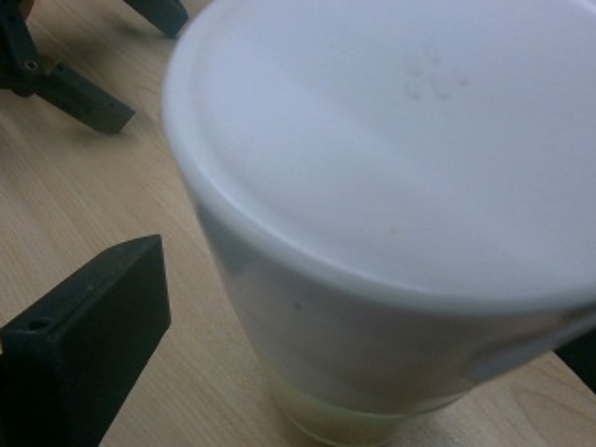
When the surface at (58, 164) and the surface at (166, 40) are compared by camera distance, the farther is the surface at (166, 40).
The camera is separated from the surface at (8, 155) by 22 centimetres.
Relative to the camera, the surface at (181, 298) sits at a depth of 17 centimetres.
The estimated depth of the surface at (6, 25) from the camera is 18 centimetres.
